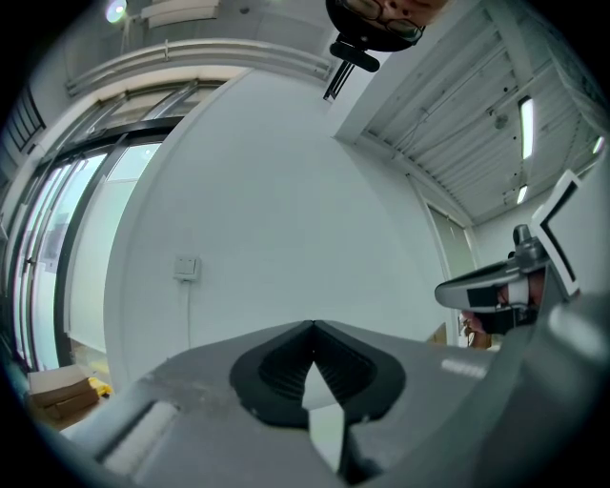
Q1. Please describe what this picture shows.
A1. A fisheye view from a gripper shows its dark jaws around a pale, pointed object, with a white wall, tall windows, a person partly visible at the top and a second device on the right.

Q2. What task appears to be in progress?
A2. A gripper appears to be holding or handling a pale, pointed object.

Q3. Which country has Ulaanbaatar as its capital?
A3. Mongolia

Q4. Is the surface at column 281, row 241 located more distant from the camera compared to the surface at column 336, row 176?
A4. no

